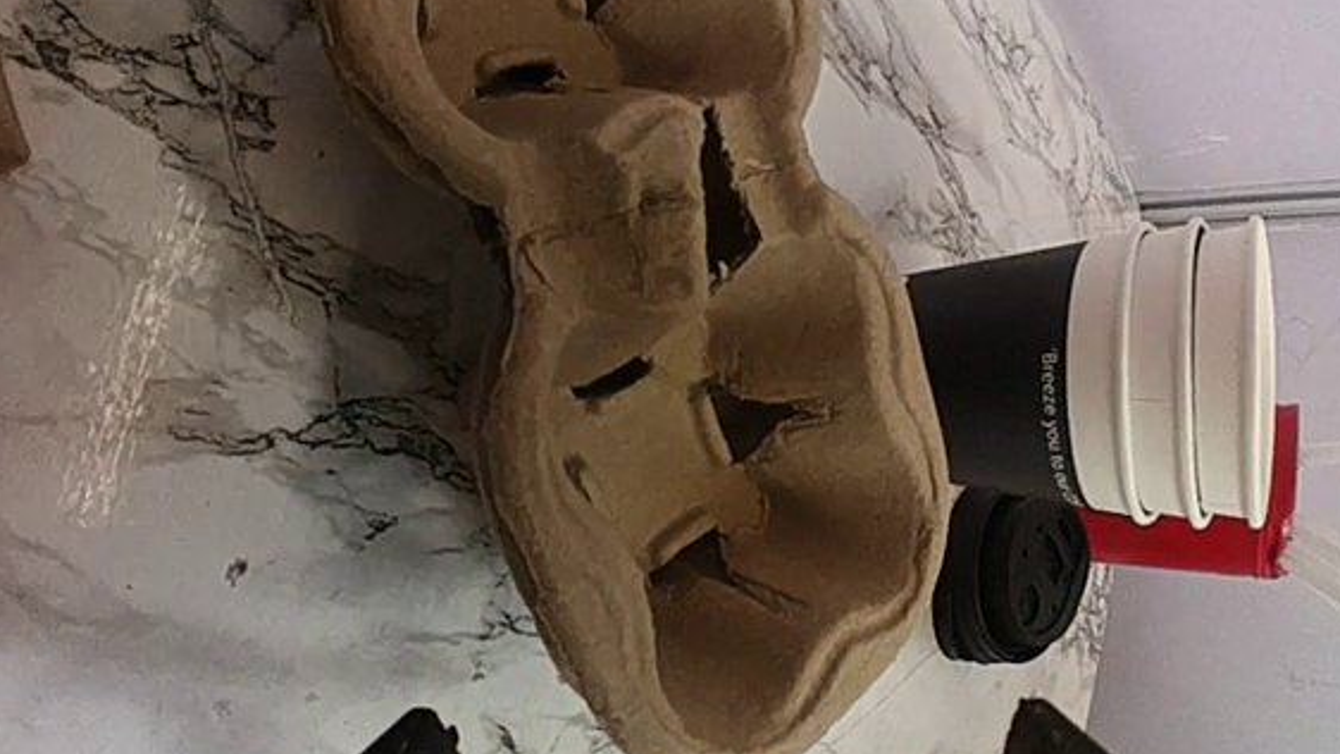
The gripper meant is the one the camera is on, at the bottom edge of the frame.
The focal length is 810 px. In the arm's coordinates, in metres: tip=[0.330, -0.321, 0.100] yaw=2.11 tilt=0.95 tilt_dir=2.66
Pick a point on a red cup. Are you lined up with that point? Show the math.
Red cup: pixel (1226, 549)
Going straight down, the gripper lands at: (575, 689)
Offset right in the picture ≈ 0.416 m
Offset up in the picture ≈ -0.075 m (measured in the arm's xy plane; from this camera angle, the point appears above the landing spot)
Picture right, in the arm's axes = (cos(yaw), sin(yaw)) = (cos(2.11), sin(2.11)) = (-0.513, 0.858)
Picture up, in the arm's axes = (-sin(yaw), cos(yaw)) = (-0.858, -0.513)
Move = offset right · picture right + offset up · picture up = 0.416 · (-0.513, 0.858) + (-0.075) · (-0.858, -0.513) = (-0.149, 0.395) m
Goal = tip + move = (0.330, -0.321) + (-0.149, 0.395) = (0.181, 0.074) m
Length of the move = √((-0.149)² + 0.395²) = 0.422 m
Lined up (within 0.02 m)? 0.422 ≥ 0.02, so no
